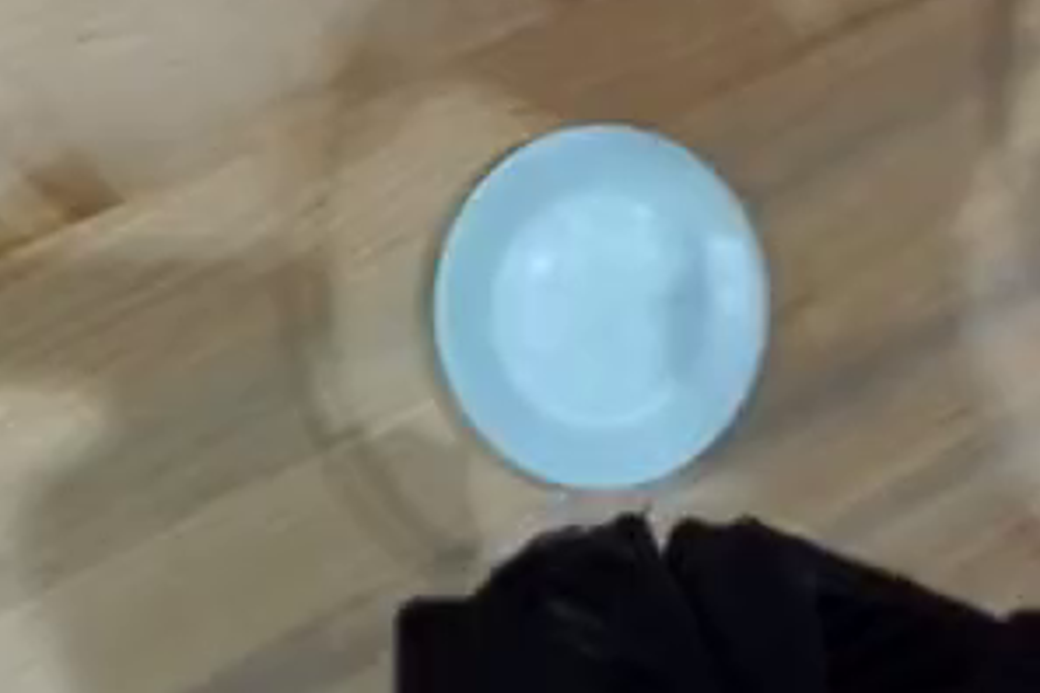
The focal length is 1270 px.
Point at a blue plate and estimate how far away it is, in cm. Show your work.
Pixel: (604, 306)
Endpoints: (598, 124), (598, 491)
Apparent span = 491 − 124 = 367 px
Real span ≈ 11.7 cm
Distance = focal length × real span / apparent span = 1270 × 11.7 / 367 = 40.5 cm
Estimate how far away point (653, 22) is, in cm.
41.6
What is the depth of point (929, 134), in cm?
44.6
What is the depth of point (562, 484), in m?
0.41
